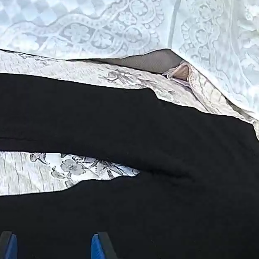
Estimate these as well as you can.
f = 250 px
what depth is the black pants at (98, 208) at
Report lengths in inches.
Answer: 8.5 in
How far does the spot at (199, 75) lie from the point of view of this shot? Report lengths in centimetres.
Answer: 60.3 cm
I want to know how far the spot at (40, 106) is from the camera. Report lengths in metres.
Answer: 0.301 m
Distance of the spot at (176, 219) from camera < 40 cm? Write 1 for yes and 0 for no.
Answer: 1
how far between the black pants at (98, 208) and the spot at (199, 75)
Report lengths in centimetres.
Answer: 48.3 cm
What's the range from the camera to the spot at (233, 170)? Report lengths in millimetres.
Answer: 356 mm
